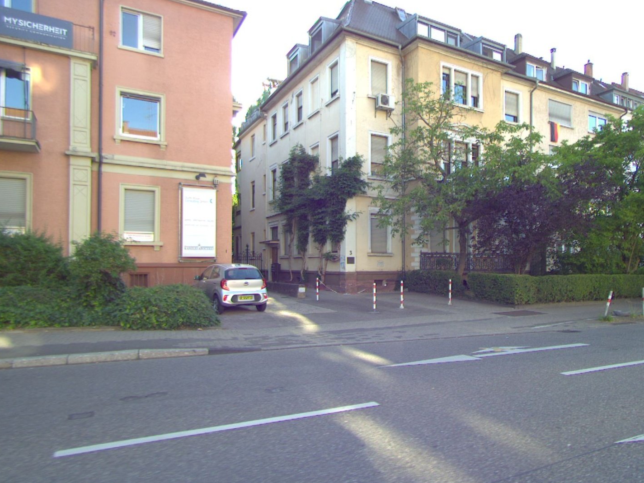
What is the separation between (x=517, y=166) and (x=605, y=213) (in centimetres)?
805

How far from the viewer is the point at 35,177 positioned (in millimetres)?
15168

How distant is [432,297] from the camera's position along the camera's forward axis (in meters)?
17.5

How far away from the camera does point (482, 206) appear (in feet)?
52.6

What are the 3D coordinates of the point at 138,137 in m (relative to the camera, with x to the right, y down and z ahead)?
(-6.76, -3.70, 17.08)

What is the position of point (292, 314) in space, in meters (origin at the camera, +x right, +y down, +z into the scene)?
(-0.85, 2.07, 13.16)

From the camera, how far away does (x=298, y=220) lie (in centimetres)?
2482

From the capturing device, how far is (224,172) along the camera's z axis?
1849 cm

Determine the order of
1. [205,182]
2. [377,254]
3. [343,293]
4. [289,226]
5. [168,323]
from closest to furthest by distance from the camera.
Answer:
[168,323] < [205,182] < [343,293] < [377,254] < [289,226]

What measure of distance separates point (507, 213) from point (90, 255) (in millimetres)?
12067

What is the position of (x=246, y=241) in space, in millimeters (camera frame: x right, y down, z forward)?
(-5856, 14, 35193)

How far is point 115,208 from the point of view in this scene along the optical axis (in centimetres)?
1674

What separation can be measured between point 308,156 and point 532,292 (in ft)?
44.1

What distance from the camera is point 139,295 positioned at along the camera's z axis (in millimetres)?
11064

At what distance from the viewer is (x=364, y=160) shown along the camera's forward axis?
21503 millimetres

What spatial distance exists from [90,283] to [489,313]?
1091cm

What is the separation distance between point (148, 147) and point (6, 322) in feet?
29.2

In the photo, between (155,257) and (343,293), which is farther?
(343,293)

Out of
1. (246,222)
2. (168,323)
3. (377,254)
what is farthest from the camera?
(246,222)

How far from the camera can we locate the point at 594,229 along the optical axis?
1794 centimetres

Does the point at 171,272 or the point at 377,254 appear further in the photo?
the point at 377,254

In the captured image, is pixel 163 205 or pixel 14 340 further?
pixel 163 205

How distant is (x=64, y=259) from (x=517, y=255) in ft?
49.0
